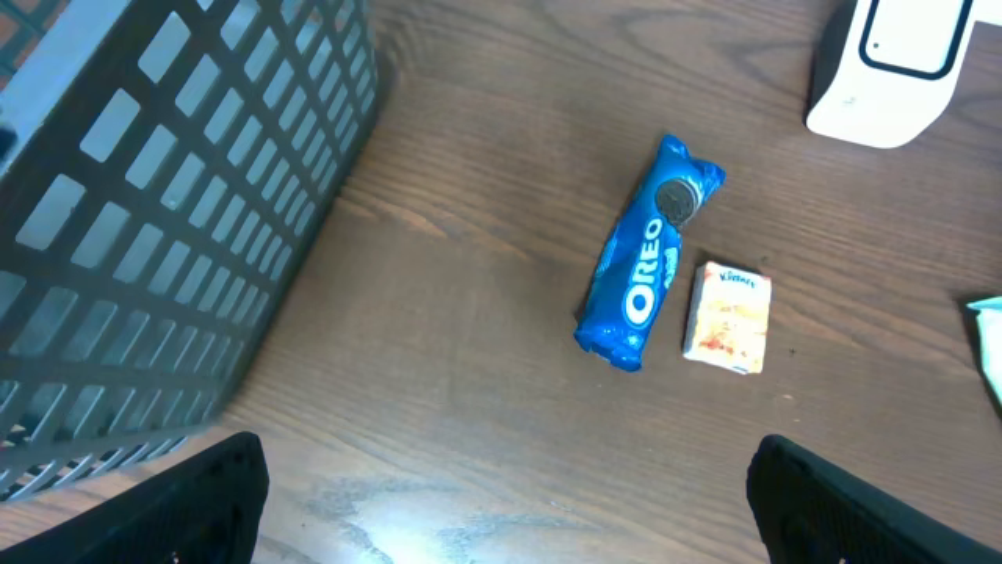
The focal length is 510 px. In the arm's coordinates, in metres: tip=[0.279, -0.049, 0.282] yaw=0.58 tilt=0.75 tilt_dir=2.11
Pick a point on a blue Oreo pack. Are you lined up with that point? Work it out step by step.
Blue Oreo pack: pixel (645, 259)
Going straight down, the gripper lands at: (488, 442)
Error right in the image ~ 0.118 m
Error up in the image ~ 0.134 m
Image right, in the arm's axes = (cos(yaw), sin(yaw)) = (cos(0.58), sin(0.58)) = (0.836, 0.548)
Image up, in the arm's axes = (-sin(yaw), cos(yaw)) = (-0.548, 0.836)
Move = error right * image right + error up * image up = 0.118 * (0.836, 0.548) + 0.134 * (-0.548, 0.836) = (0.025, 0.177) m
New position = tip + move = (0.279, -0.049) + (0.025, 0.177) = (0.304, 0.128) m
Length of the move = sqrt(0.025**2 + 0.177**2) = 0.179 m
Lined up (within 0.02 m)? 0.179 >= 0.02, so no
